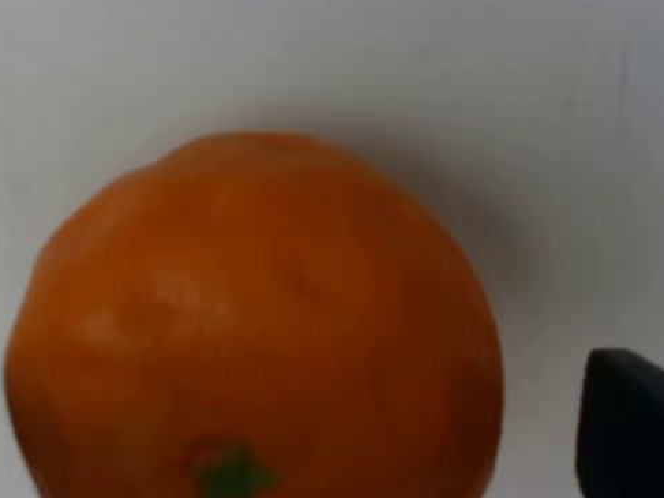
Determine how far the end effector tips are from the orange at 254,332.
0.025 m
